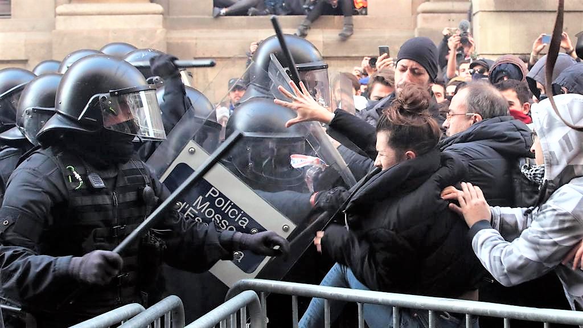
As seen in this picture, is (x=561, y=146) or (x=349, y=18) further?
(x=349, y=18)

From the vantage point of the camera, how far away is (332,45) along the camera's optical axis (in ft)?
36.0

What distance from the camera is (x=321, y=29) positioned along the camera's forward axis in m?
11.0

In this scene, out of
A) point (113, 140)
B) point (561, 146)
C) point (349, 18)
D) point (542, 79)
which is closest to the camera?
point (561, 146)

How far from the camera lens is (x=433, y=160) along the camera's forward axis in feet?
9.38

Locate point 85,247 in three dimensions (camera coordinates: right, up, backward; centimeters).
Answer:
(-79, -32, -286)

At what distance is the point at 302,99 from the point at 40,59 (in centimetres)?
871

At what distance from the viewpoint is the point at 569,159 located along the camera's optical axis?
2553mm

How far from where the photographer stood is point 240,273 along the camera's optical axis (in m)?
3.21

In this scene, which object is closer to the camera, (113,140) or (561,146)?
(561,146)

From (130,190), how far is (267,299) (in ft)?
2.70

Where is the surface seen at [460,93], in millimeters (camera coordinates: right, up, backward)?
(789, 327, -3477)

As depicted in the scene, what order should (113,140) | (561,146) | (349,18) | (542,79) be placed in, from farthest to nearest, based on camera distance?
(349,18), (542,79), (113,140), (561,146)

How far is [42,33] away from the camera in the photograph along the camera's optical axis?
11.0 m

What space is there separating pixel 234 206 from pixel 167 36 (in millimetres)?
8193

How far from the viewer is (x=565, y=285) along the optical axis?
2643mm

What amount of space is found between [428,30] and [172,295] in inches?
343

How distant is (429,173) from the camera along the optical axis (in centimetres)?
285

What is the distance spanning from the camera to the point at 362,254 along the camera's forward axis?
2877 millimetres

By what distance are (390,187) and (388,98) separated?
1.36 meters

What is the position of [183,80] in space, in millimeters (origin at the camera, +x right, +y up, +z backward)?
(-760, 588, -5230)

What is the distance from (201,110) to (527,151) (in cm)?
143
